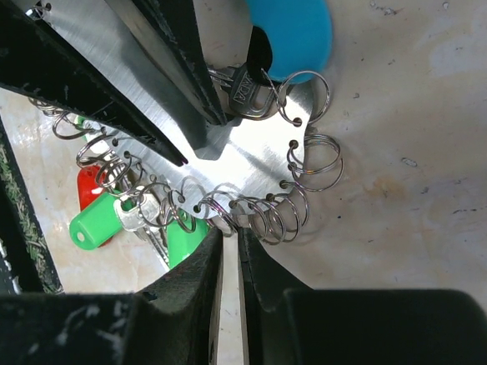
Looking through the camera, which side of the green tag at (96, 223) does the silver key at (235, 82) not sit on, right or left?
left
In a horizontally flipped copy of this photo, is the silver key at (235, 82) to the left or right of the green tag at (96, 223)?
left
